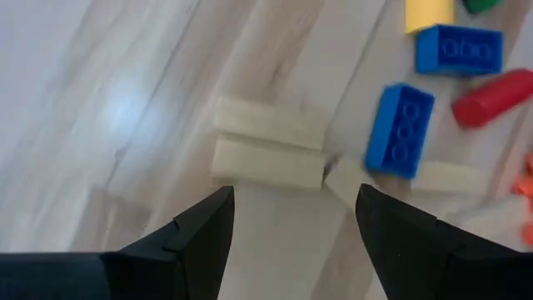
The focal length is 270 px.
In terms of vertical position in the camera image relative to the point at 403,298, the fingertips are further up.
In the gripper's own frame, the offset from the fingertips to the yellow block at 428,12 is 10.9 cm right, 8.5 cm up and 12.8 cm forward.
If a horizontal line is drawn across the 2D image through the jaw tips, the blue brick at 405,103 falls above it.
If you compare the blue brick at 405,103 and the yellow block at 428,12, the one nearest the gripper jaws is the blue brick.
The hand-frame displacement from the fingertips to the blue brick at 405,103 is 8.9 cm right, 2.2 cm up and 9.8 cm forward.
